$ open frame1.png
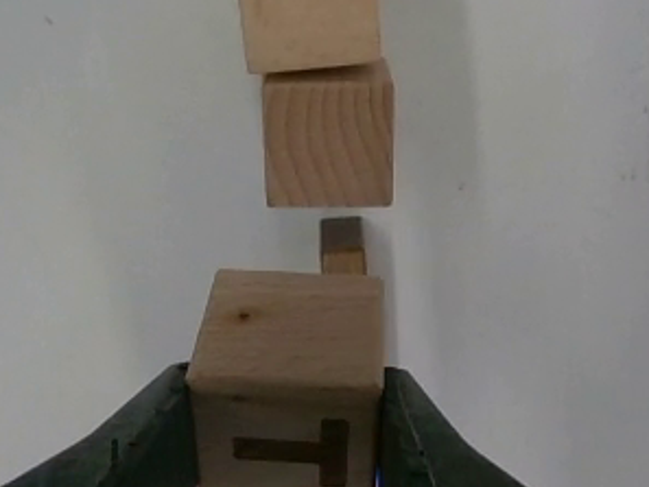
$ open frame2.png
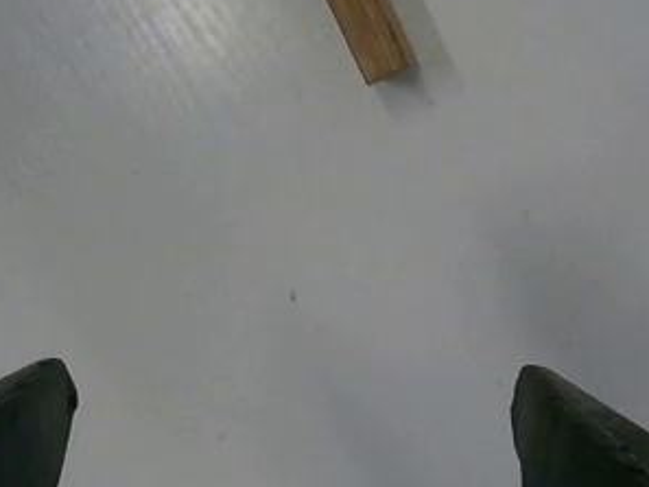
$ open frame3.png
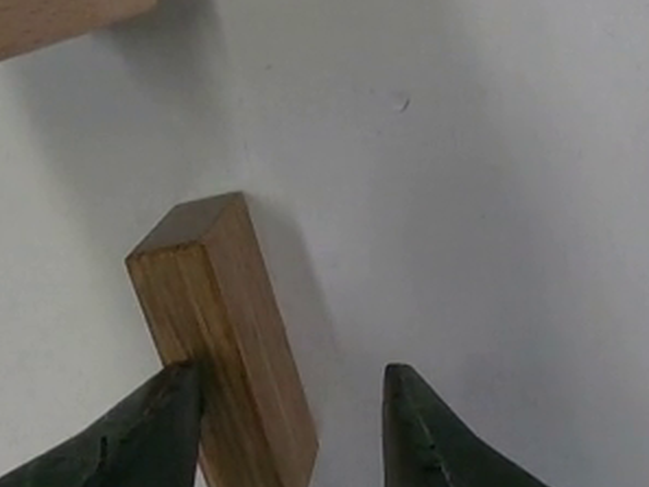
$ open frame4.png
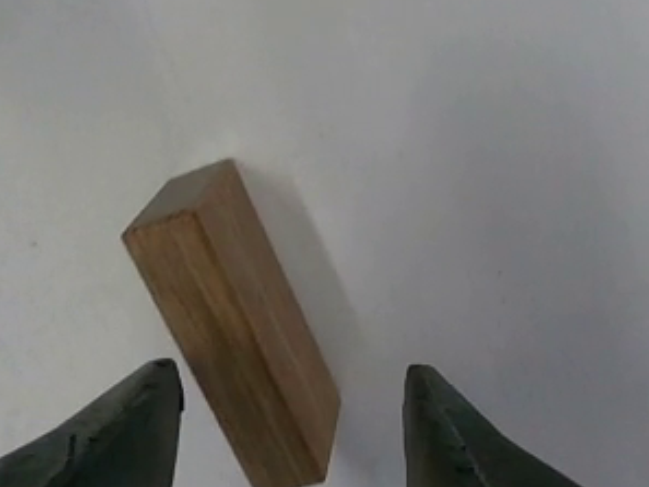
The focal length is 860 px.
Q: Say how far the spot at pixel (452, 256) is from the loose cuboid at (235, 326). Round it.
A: 5cm
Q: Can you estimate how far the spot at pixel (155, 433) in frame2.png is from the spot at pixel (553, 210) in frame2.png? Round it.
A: 18cm
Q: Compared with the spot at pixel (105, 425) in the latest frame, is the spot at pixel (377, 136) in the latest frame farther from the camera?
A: yes
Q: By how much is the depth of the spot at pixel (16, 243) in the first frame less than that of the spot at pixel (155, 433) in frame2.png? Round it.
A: 5cm
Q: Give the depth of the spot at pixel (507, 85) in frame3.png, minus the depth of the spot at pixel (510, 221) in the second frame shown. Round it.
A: -14cm
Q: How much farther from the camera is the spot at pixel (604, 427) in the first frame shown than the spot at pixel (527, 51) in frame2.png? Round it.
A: 5cm
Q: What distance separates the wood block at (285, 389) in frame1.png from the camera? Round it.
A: 13cm
